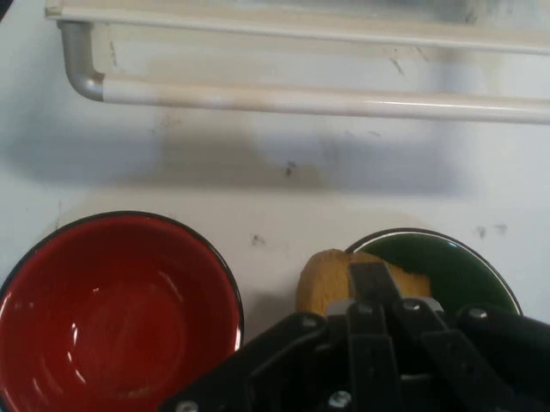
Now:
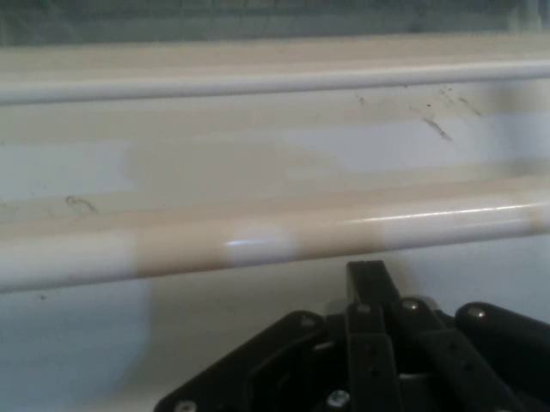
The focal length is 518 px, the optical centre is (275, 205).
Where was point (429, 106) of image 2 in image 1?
[395, 50]
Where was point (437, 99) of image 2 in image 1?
[402, 47]
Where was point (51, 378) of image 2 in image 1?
[156, 171]
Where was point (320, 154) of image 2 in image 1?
[319, 72]
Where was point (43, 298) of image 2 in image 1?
[151, 130]
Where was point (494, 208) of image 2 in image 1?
[381, 101]
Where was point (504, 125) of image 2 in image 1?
[441, 70]
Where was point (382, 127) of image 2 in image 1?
[362, 60]
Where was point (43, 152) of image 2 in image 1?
[151, 46]
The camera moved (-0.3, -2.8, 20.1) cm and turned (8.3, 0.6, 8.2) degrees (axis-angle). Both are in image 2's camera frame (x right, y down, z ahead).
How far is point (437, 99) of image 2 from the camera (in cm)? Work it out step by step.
Match in image 1: (402, 47)
Lens distortion: small
Corrected for the turn = (402, 47) rotated by (-8.3, -0.6, -8.2) degrees = (374, 111)
Parallax in x = 374 - 437 = -63 px
Pixels from centre = 374 - 275 = 99 px
Depth = (focal length · move right - pixels from centre · move ahead) / parallax = (518 · (-0.3) - 99 · 20.1) / (-63) = (-155.4 - 1989.9) / (-63) = -2145.3 / (-63) = 34.1 cm
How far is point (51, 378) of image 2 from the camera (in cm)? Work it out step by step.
Match in image 1: (156, 171)
Lens distortion: small
Corrected for the turn = (156, 171) rotated by (-8.3, -0.6, -8.2) degrees = (152, 264)
Parallax in y = 264 - 378 = -114 px
Pixels from centre = 264 - 205 = 59 px
Depth = (focal length · move down - pixels from centre · move ahead) / parallax = (518 · (-2.8) - 59 · 20.1) / (-114) = (-1450.4 - 1185.9) / (-114) = -2636.3 / (-114) = 23.1 cm
